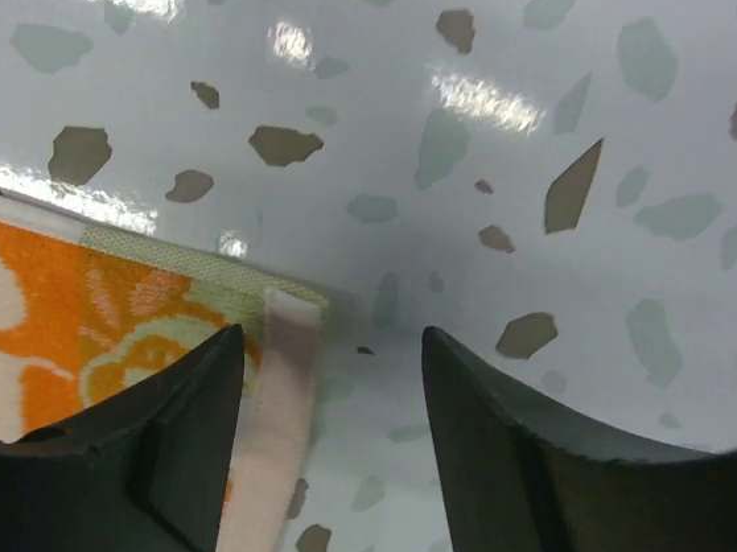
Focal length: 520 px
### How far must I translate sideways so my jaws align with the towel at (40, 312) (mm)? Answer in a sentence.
The sideways correction needed to align the end effector with the towel at (40, 312) is 92 millimetres left.

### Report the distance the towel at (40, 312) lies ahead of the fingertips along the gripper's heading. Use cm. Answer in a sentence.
The fingertips would come level with the towel at (40, 312) after a forward move of 1.3 centimetres.

